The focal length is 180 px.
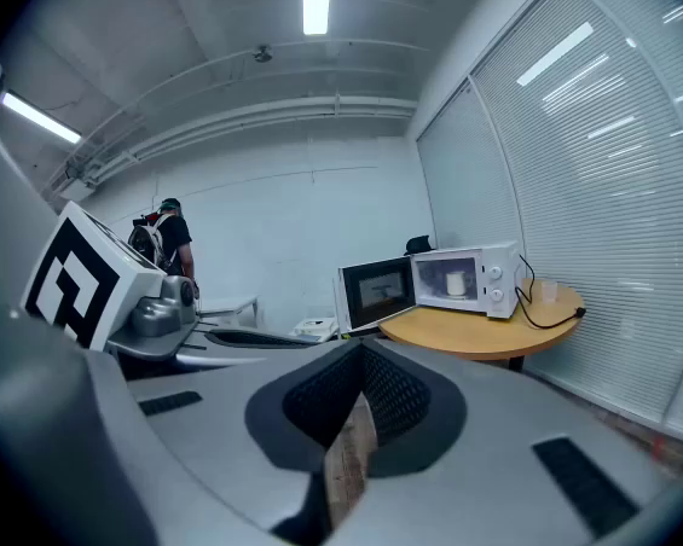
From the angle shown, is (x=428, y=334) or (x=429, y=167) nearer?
(x=428, y=334)

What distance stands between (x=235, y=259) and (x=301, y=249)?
0.89m

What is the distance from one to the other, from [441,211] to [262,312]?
249.6 centimetres

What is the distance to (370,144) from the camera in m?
2.19

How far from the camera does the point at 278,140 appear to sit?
2.15m

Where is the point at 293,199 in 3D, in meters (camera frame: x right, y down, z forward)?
(-0.636, -0.928, 2.214)

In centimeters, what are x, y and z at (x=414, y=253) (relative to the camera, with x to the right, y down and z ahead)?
(87.4, -23.4, 208.2)

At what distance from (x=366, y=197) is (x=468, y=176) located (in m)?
1.26

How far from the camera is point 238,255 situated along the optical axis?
2223 millimetres

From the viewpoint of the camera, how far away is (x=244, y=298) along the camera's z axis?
1.95 meters

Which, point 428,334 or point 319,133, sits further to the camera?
point 319,133

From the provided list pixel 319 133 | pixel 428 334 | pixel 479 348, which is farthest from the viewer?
pixel 319 133

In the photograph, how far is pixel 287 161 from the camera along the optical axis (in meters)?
2.18

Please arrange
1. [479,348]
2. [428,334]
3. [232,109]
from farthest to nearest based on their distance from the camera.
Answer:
[232,109], [428,334], [479,348]

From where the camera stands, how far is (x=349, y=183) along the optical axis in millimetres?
2221

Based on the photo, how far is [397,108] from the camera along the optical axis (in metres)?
1.74

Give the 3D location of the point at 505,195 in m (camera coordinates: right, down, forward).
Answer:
(1.195, -0.550, 0.948)

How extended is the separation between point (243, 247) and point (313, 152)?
1567mm

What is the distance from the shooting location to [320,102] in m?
1.56

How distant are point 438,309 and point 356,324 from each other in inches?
15.29

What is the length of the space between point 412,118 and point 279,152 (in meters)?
1.89

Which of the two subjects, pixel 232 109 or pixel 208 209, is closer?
pixel 232 109

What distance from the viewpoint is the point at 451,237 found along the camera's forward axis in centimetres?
175.3
